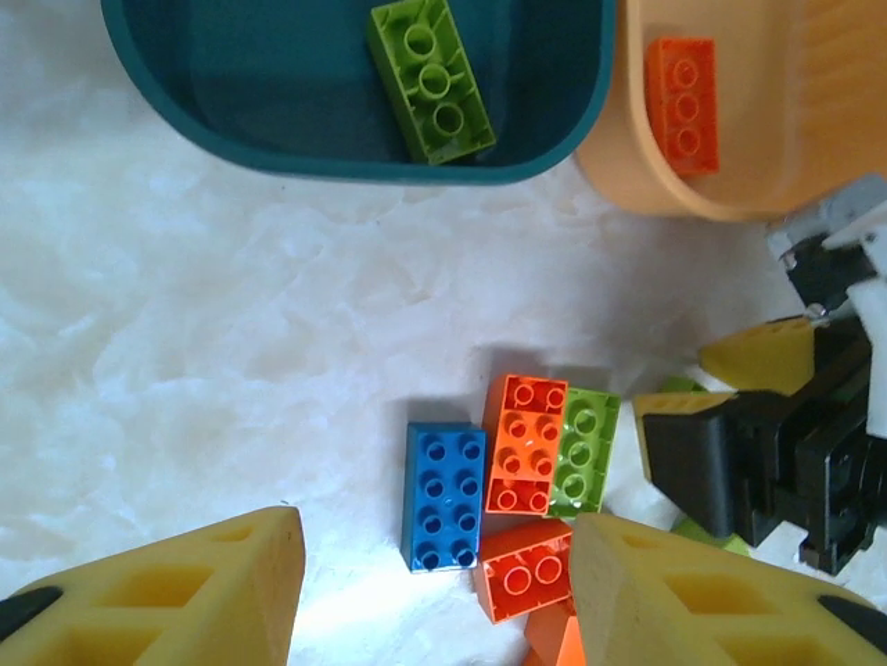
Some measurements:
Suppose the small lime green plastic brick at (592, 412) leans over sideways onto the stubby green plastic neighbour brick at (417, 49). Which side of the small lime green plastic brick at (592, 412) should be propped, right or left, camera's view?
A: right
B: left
B
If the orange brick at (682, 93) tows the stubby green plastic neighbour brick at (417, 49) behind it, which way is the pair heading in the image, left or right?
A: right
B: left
A
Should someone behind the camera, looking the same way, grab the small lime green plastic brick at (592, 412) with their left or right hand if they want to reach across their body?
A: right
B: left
B
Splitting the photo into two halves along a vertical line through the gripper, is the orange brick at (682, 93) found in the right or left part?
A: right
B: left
A
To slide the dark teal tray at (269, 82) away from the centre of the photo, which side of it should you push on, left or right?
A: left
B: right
B
